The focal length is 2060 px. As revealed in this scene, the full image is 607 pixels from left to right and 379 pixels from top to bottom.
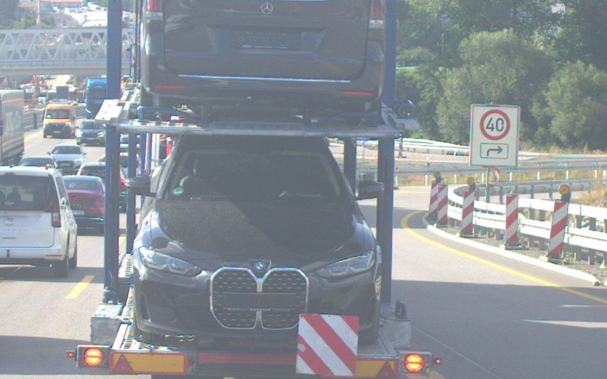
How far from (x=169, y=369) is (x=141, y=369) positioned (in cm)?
20

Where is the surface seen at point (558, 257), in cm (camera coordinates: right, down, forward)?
(492, 130, 3971)

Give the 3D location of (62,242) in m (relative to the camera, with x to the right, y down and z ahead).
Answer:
(-3.83, 0.85, 32.74)

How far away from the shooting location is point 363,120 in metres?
16.0

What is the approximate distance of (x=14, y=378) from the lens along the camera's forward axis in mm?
16836

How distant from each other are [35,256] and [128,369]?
1853cm

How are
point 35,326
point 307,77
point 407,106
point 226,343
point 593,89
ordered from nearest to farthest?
point 307,77 < point 226,343 < point 407,106 < point 35,326 < point 593,89

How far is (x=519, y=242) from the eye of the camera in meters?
46.2

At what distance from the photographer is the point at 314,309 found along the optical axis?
47.3 ft

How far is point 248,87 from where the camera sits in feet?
49.4

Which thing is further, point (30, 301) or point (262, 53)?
point (30, 301)

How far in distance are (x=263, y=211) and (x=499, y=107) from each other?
38.9 m

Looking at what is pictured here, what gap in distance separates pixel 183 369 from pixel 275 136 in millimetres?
1948

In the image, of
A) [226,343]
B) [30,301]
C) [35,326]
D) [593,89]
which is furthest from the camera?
[593,89]

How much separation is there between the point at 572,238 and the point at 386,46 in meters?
24.6

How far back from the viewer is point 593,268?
36.0 m

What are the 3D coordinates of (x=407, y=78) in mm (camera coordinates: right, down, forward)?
(910, -956, 17995)

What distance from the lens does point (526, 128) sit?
53514 mm

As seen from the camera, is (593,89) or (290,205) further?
(593,89)

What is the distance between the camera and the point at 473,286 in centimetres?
3184

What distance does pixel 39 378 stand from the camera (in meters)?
16.9

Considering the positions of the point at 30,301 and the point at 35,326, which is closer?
the point at 35,326

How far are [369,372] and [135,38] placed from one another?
475 cm
